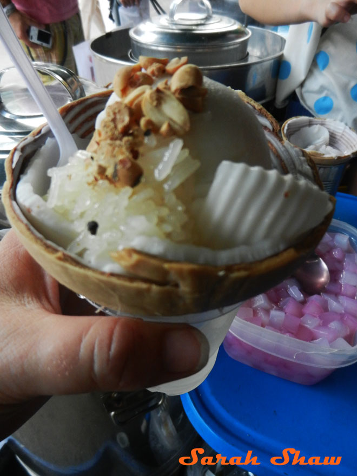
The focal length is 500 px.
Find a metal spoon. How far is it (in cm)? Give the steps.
Position in the image: (313, 275)
Endpoints: (312, 293), (313, 253)
Span in pixels = sqrt((313 - 312)**2 + (293 - 253)**2) = 40 px
True span ~ 3.2 cm
Distance from the camera = focal length * true span / span in pixels = 500 * 3.2 / 40 = 40.0 cm
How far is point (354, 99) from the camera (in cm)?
53.9
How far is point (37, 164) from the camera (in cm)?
22.8
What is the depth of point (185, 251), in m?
0.188
